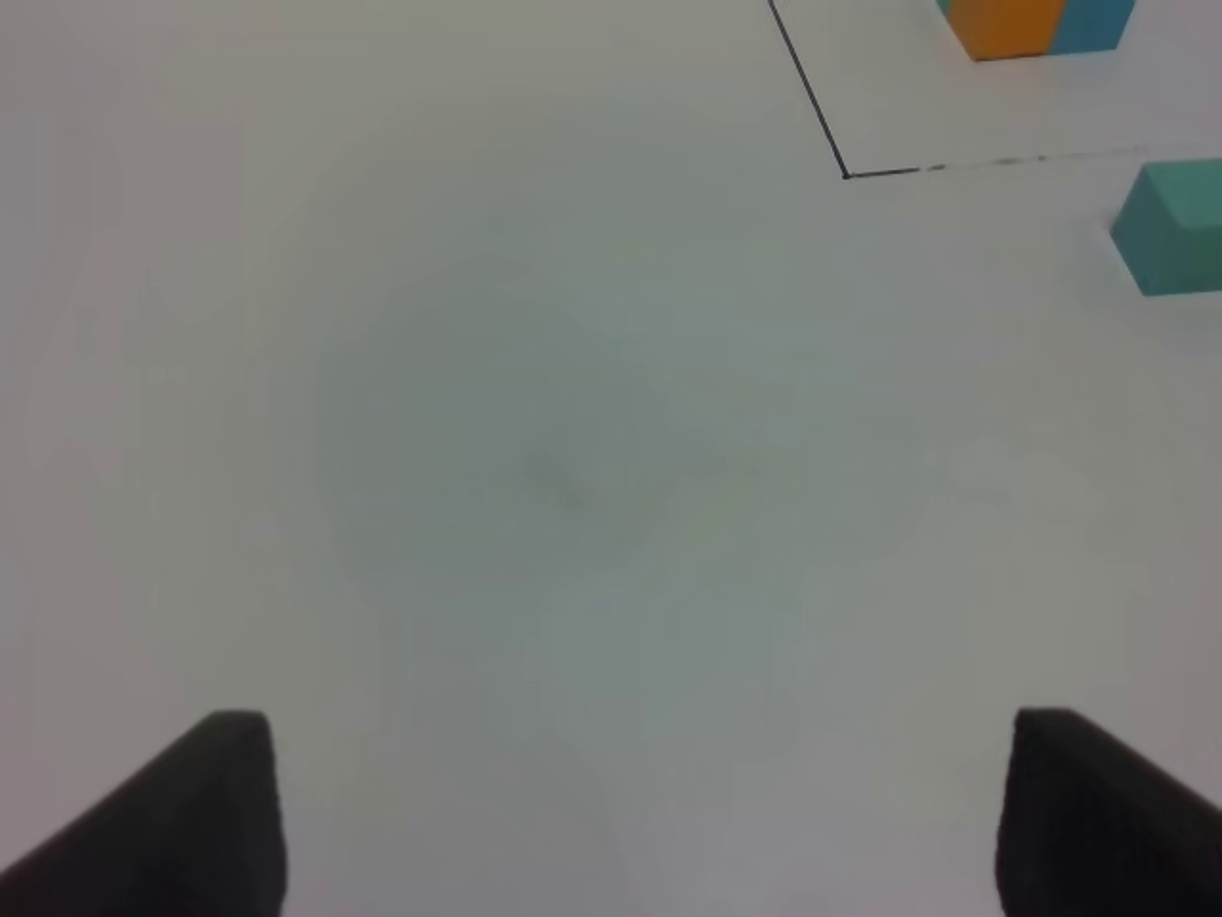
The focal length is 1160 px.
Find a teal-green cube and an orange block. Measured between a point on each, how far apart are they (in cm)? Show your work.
Teal-green cube: pixel (1169, 224), depth ≈ 47.0 cm
Orange block: pixel (1024, 39), depth ≈ 58.0 cm
Difference across the image ≈ 11.5 cm
Depth difference = 58.0 - 47.0 = 11.0 cm
Straight-line distance = √(difference across the image² + depth difference²) = √(11.5² + 11.0²) = 15.9 cm
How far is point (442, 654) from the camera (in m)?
0.391
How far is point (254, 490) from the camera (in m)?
0.431
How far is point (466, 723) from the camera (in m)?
0.377
